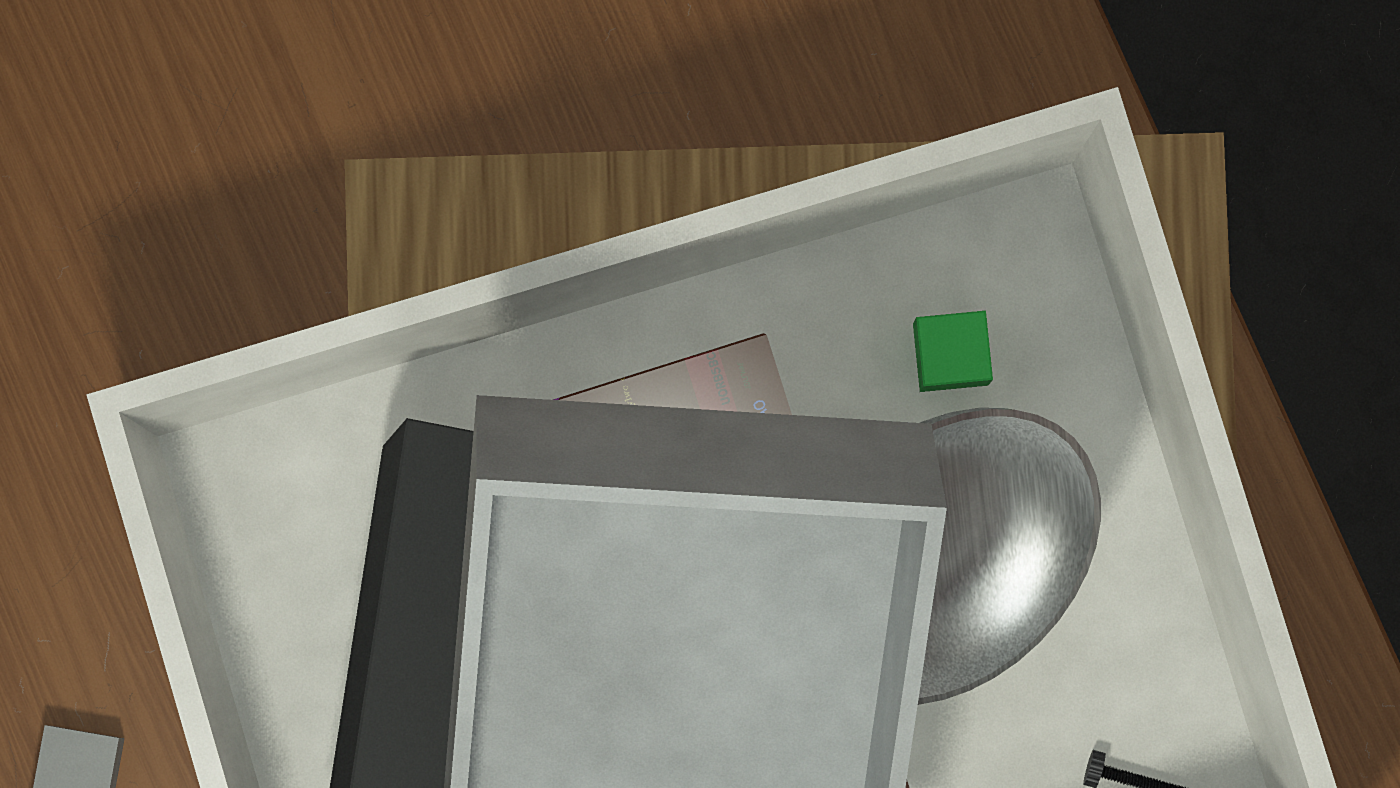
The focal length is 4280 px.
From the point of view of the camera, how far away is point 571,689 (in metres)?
1.558

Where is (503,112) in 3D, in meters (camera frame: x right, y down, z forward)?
(-0.079, -0.113, 1.717)

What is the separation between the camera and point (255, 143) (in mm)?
1715

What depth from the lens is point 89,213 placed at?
1712mm

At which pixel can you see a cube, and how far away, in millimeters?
(952, 351), 1678 millimeters

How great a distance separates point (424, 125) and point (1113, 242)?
28.0 centimetres

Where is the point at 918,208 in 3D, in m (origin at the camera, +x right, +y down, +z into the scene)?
(0.087, -0.074, 1.708)

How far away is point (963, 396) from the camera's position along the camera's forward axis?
5.592 feet

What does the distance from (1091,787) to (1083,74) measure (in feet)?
0.935

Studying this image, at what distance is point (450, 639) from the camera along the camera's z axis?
1609mm

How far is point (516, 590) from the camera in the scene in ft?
5.040

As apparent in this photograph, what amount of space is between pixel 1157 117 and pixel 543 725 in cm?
108.9

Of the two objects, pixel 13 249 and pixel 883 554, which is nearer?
pixel 883 554

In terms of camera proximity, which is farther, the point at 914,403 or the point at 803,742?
the point at 914,403

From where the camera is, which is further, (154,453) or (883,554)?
(154,453)

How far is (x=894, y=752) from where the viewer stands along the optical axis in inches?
59.56

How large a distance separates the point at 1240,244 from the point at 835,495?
1.134 m

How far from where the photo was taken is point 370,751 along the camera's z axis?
159.1 cm
